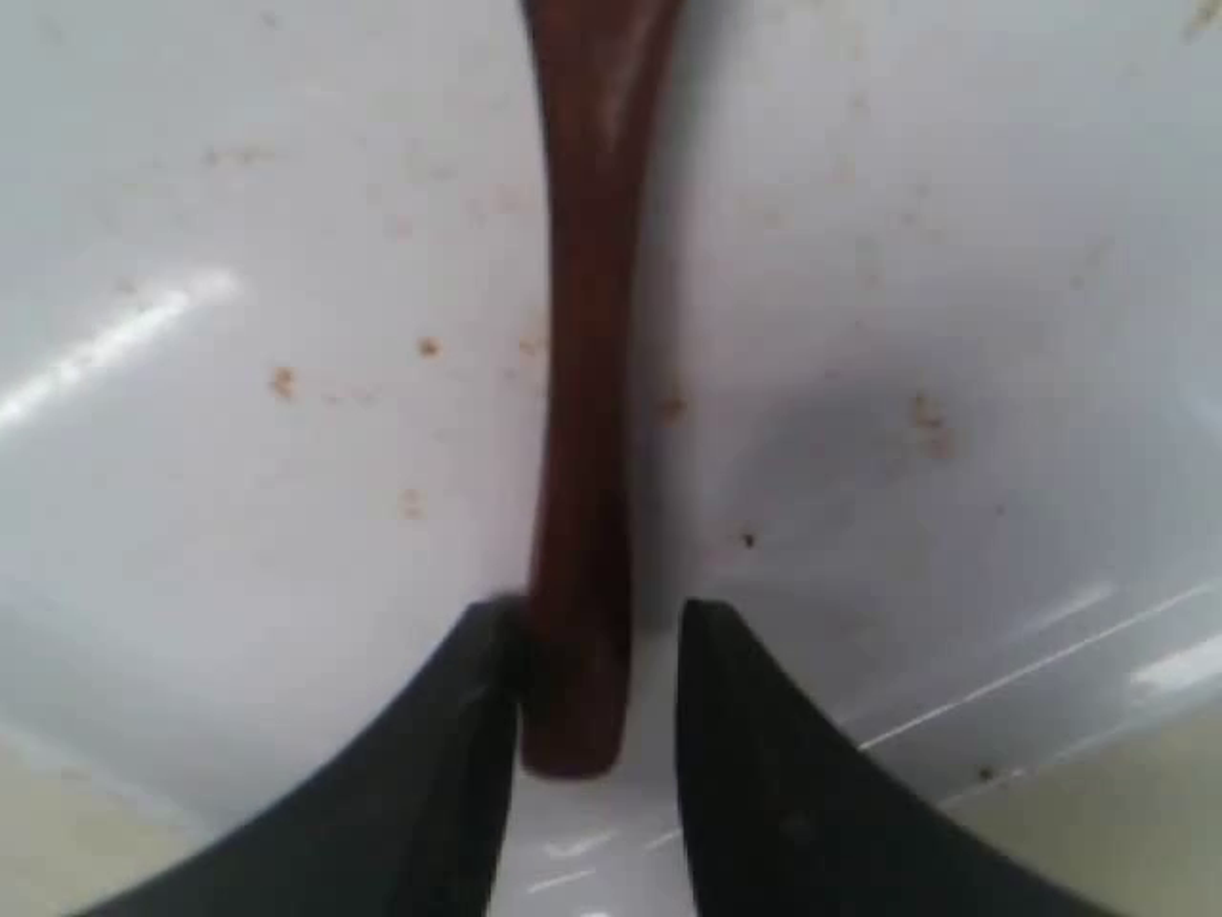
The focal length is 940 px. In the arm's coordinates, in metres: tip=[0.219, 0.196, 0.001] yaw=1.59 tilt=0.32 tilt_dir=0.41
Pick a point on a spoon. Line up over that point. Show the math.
Spoon: at (583, 383)
Where the gripper would land: (601, 649)
Offset right in the picture ~ -0.002 m
Offset up in the picture ~ 0.039 m
Picture right, in the arm's axes = (cos(yaw), sin(yaw)) = (cos(1.59), sin(1.59)) = (-0.019, 1.000)
Picture up, in the arm's axes = (-sin(yaw), cos(yaw)) = (-1.000, -0.019)
Move = offset right * picture right + offset up * picture up = -0.002 * (-0.019, 1.000) + 0.039 * (-1.000, -0.019) = (-0.039, -0.003) m
New position = tip + move = (0.219, 0.196) + (-0.039, -0.003) = (0.180, 0.193) m
Length of the move = sqrt((-0.039)**2 + (-0.003)**2) = 0.039 m
Lined up before the move (within 0.02 m)? 0.039 >= 0.02, so no
